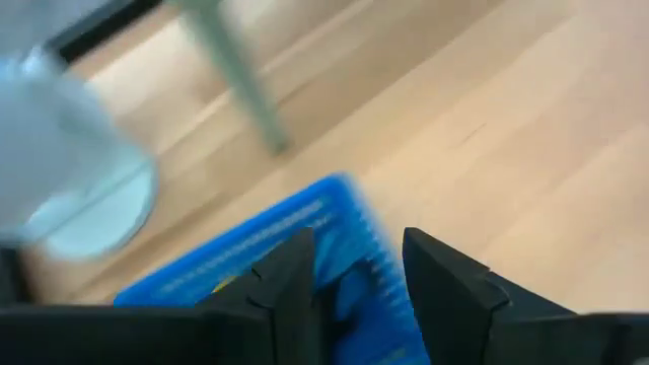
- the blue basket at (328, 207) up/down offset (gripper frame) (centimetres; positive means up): -2.9
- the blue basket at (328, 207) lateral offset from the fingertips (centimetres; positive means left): 1.0
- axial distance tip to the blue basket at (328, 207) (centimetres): 9.5
